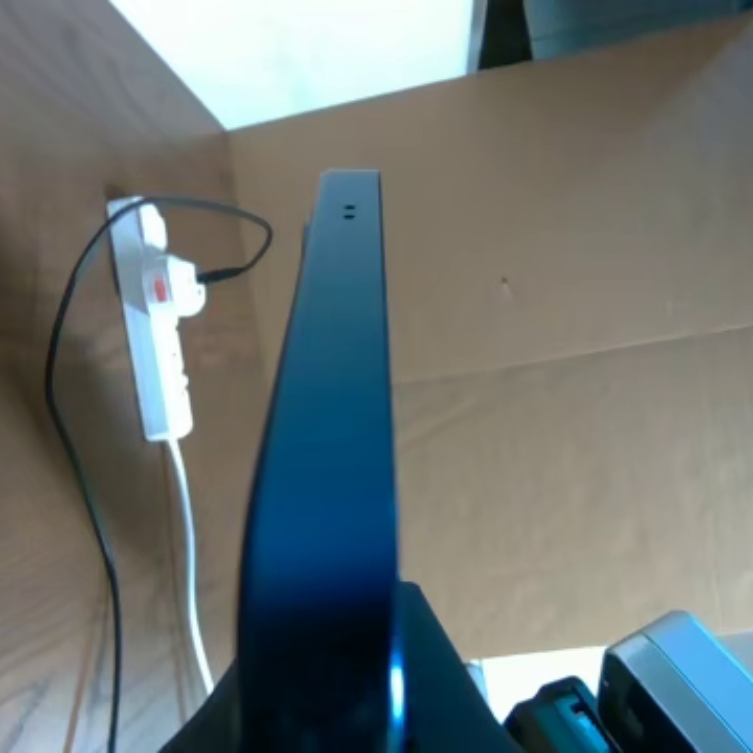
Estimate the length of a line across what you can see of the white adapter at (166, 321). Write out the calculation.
Physical span ≈ 20.1 cm
Edge pixels: (146, 205), (187, 434)
Span in the image = √((187 - 146)² + (434 - 205)²) = 233 px
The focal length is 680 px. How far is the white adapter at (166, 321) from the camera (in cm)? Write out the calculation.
Depth = focal length · physical span / span in the image = 680 · 20.1 / 233 = 58.7 cm
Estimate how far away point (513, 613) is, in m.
0.945
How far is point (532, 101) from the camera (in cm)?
89.9
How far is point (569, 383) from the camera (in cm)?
90.8
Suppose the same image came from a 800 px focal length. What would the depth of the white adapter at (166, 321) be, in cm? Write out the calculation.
Depth = focal length · physical span / span in the image = 800 · 20.1 / 233 = 69.0 cm
